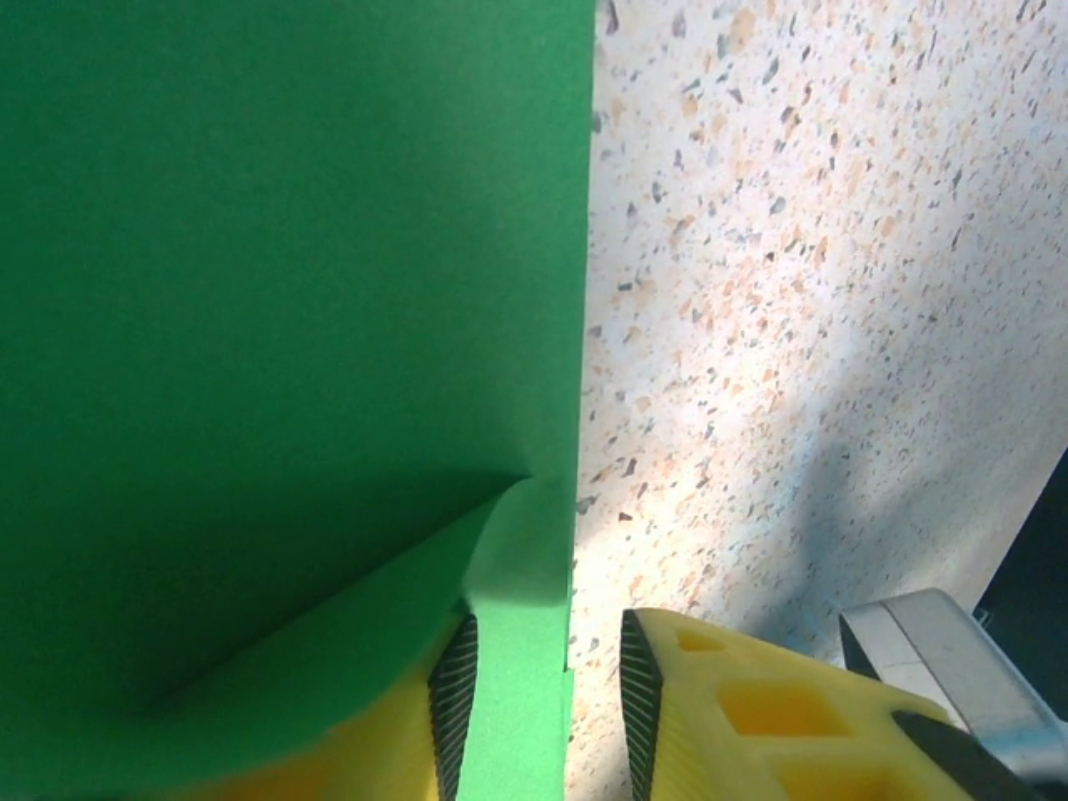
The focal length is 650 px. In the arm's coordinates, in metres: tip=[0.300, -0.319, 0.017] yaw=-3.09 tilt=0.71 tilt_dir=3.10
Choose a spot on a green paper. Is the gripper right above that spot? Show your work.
Green paper: at (294, 221)
Going straight down, the gripper lands at: (516, 613)
Error right in the image ≈ -0.022 m
Error up in the image ≈ 0.062 m
Image right, in the arm's axes = (cos(yaw), sin(yaw)) = (cos(-3.09), sin(-3.09)) = (-0.999, -0.052)
Image up, in the arm's axes = (-sin(yaw), cos(yaw)) = (0.052, -0.999)
Move = error right × image right + error up × image up = -0.022 × (-0.999, -0.052) + 0.062 × (0.052, -0.999) = (0.025, -0.061) m
Goal = tip + move = (0.300, -0.319) + (0.025, -0.061) = (0.325, -0.380) m
Distance to move = √(0.025² + (-0.061)²) = 0.066 m
Lined up (within 0.02 m)? 0.066 ≥ 0.02, so no
